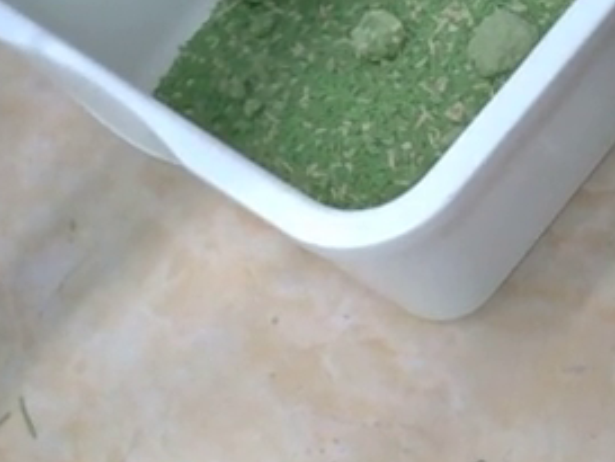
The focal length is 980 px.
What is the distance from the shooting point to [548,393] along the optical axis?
438mm

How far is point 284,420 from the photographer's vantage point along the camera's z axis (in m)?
0.481

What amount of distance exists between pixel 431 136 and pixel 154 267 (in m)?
0.167

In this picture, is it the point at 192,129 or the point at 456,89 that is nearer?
the point at 192,129

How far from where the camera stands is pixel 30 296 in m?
0.575

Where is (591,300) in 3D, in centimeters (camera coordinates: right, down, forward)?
(13.6, 3.3, 45.1)

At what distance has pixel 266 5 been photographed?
1.944 ft

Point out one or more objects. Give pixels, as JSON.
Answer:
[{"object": "box", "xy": [426, 269]}]

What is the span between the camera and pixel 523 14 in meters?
0.521

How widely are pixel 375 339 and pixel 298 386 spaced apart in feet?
0.147

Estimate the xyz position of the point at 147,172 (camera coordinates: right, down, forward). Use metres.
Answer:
(-0.087, -0.031, 0.586)

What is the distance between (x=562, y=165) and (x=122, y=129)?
0.621 feet

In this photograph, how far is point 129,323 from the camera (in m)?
0.542

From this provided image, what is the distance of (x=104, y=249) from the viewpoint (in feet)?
1.877

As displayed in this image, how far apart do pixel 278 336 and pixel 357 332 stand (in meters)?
0.042

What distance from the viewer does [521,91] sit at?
0.345 m
